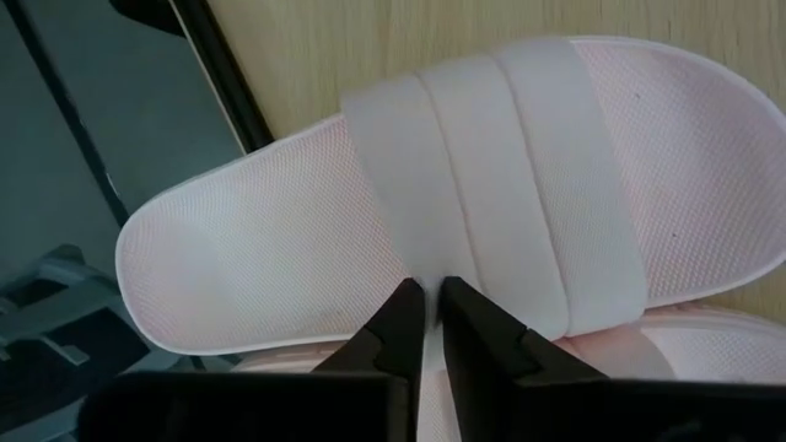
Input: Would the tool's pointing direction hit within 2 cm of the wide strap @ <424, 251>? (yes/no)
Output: Yes.
